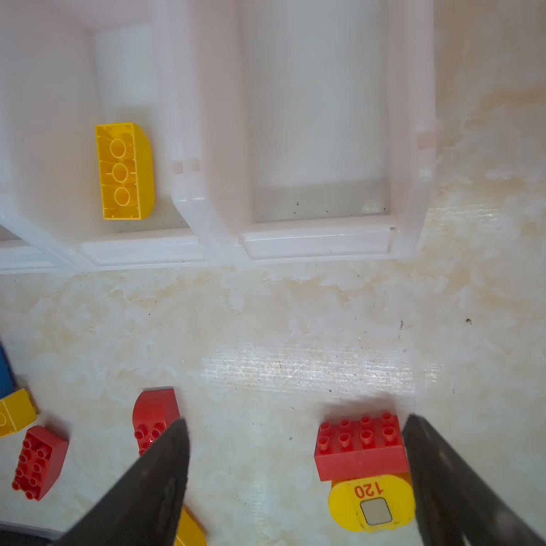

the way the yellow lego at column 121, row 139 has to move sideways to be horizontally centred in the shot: right.
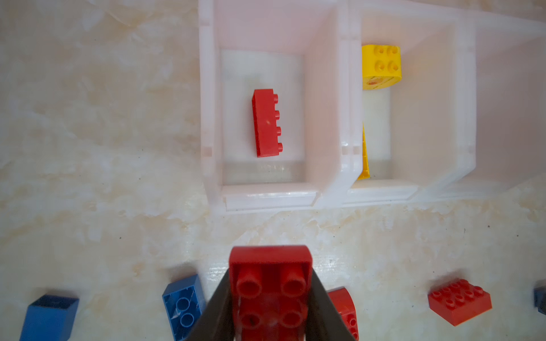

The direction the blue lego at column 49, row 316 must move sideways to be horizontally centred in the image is right.
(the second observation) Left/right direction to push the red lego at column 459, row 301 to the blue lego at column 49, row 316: left.
